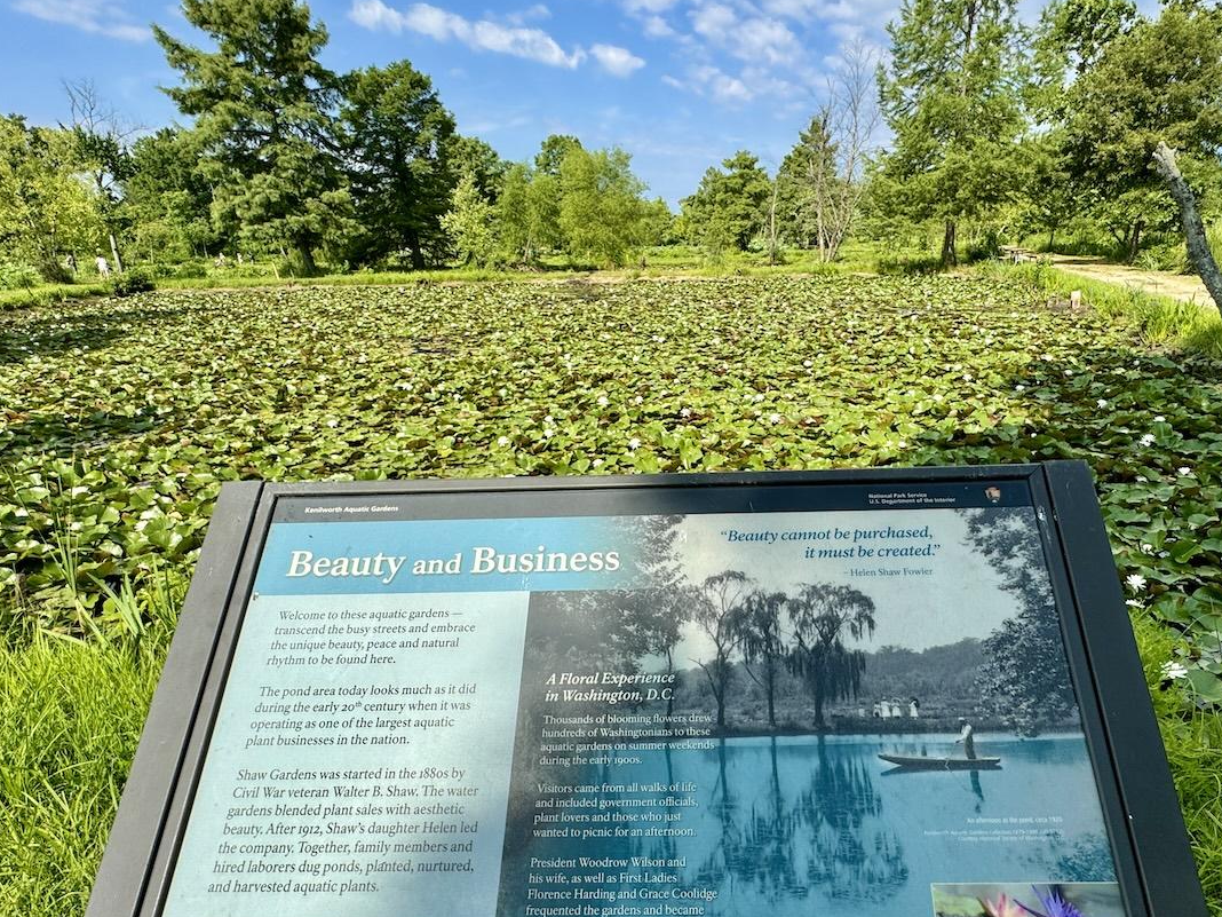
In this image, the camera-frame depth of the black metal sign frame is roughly 894 mm.
